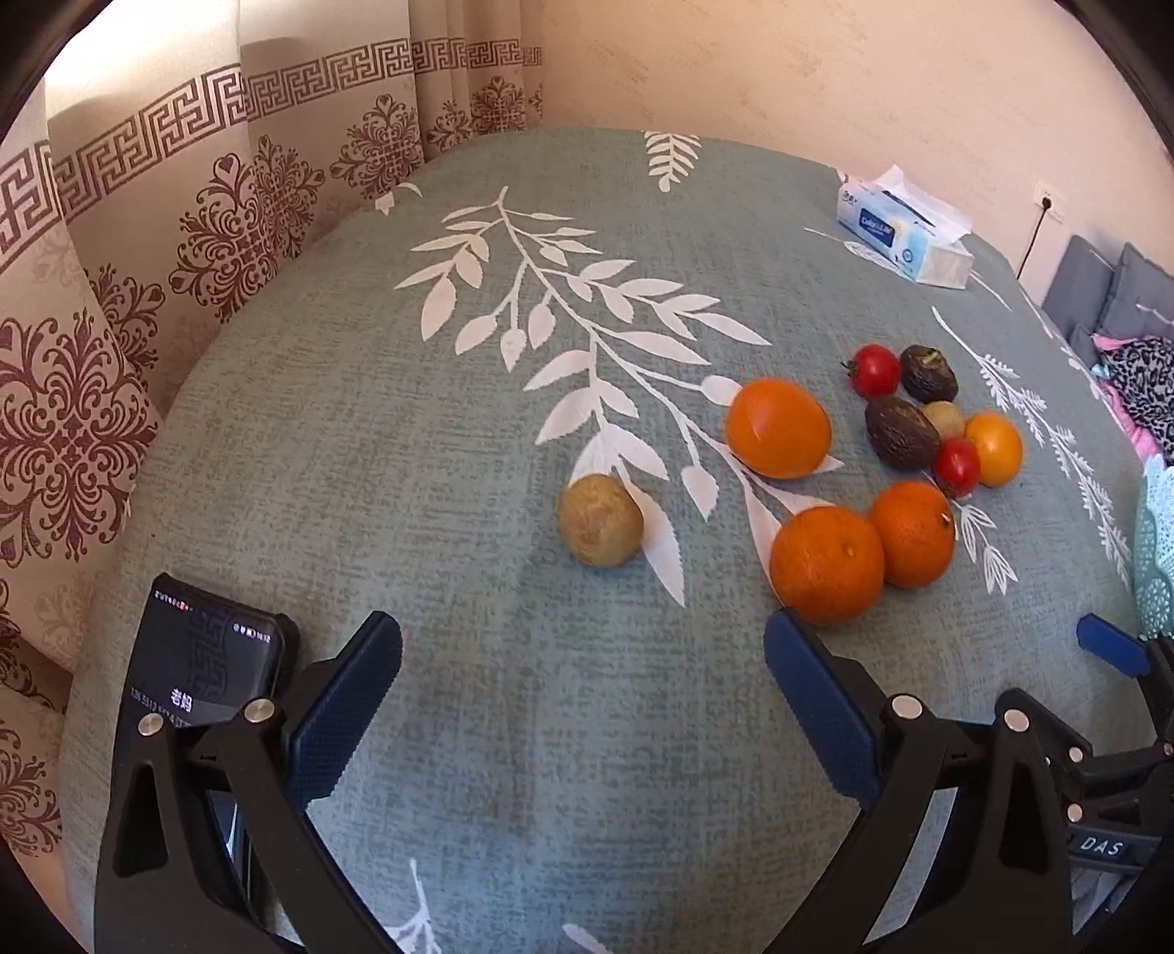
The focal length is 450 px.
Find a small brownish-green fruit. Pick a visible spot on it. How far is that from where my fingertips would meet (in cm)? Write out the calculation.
Where the fingertips would meet: at (581, 602), depth ≈ 13.1 cm
Small brownish-green fruit: at (601, 521), depth ≈ 12.9 cm
Forward = object depth - fingertip depth = 12.9 - 13.1 = -0.2 cm
Right of the fingertips ≈ 0.6 cm
Down from the fingertips ≈ -2.4 cm
Straight-line distance = √(forward² + right² + down²) = √((-0.2)² + 0.6² + (-2.4)²) = 2.5 cm
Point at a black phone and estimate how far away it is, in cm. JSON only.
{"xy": [226, 671], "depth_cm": 9.8}
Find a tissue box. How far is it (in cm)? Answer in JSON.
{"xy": [870, 210], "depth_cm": 29.3}
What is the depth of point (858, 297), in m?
0.251
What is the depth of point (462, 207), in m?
0.299
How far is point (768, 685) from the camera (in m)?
0.119
